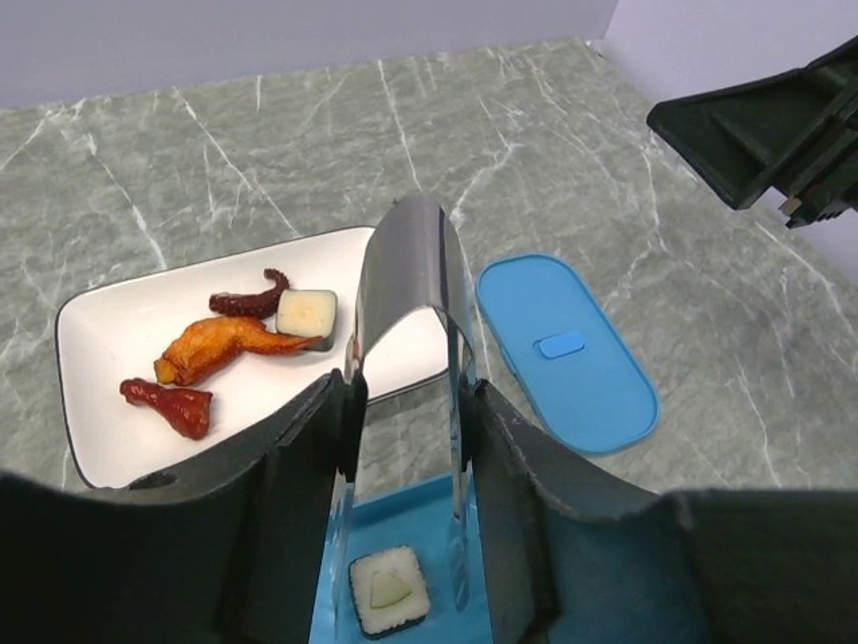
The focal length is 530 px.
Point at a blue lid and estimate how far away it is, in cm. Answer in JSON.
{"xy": [591, 395], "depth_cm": 41.4}
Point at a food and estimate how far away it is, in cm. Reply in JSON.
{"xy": [185, 408], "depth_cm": 32.9}
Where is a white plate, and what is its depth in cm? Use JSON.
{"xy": [117, 328], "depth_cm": 36.7}
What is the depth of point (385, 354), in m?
0.394
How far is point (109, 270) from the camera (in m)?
0.413
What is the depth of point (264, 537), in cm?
7.9
